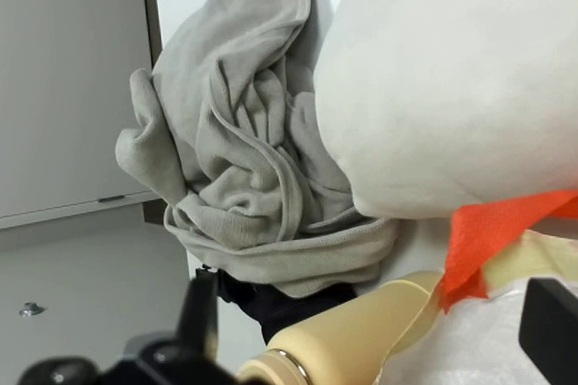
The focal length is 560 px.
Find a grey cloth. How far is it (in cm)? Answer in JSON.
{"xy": [224, 150], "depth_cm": 55.4}
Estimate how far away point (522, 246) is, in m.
0.289
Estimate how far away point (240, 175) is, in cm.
56.6
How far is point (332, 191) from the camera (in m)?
0.567
